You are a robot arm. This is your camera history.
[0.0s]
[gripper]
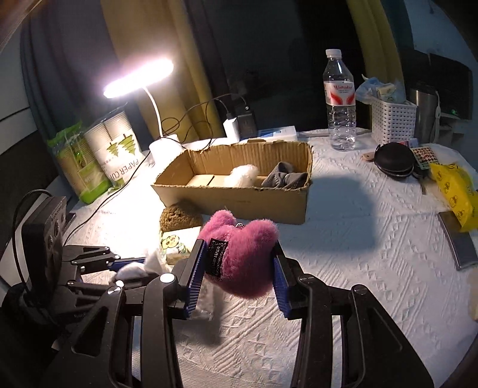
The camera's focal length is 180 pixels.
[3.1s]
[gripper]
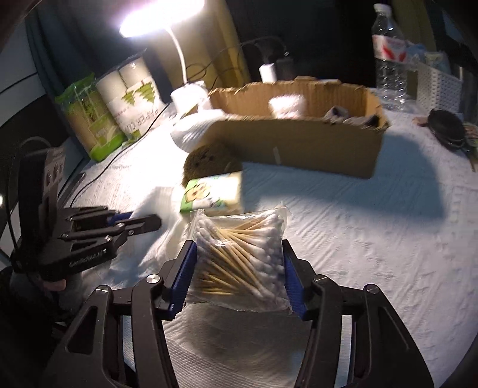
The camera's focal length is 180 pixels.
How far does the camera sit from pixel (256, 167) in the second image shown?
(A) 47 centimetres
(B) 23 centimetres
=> (B)
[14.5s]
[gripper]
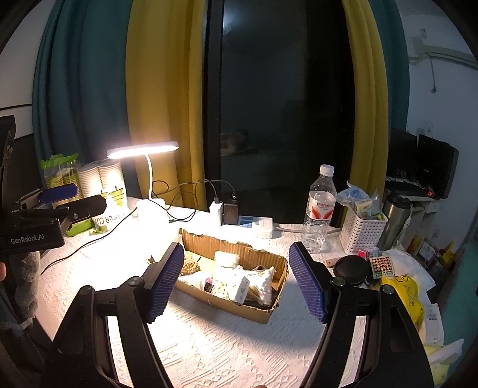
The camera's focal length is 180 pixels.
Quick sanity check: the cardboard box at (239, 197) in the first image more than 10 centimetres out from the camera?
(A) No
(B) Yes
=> (B)
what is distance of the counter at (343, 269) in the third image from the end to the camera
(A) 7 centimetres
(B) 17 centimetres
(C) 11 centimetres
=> (B)
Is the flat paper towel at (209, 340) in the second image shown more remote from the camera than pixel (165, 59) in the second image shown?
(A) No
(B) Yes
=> (A)
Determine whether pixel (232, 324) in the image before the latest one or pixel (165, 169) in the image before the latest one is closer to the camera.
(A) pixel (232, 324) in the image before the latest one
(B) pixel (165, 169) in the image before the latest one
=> (A)
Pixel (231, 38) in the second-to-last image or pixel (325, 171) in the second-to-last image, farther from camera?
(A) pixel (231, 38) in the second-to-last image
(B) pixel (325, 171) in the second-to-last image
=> (A)
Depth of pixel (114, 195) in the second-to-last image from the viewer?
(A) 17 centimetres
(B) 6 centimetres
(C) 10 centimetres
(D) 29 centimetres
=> (D)
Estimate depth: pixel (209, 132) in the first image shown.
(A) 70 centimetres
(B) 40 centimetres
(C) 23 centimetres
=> (A)
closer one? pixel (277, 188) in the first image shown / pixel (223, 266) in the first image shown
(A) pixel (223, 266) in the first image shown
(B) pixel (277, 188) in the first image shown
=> (A)
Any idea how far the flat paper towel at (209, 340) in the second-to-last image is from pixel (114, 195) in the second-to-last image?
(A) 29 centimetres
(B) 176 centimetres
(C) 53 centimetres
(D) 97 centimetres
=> (A)
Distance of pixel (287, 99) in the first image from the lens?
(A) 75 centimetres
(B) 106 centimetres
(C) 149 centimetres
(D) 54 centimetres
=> (A)
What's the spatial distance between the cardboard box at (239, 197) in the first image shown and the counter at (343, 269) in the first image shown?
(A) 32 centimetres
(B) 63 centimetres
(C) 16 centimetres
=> (C)
